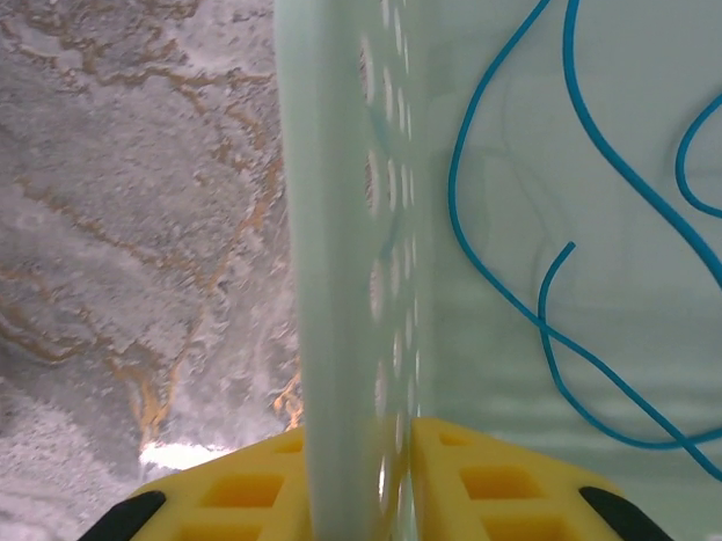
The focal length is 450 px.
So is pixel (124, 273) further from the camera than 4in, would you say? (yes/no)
Yes
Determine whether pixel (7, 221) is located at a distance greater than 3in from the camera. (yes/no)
Yes
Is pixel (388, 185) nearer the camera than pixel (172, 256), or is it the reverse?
Pixel (388, 185)
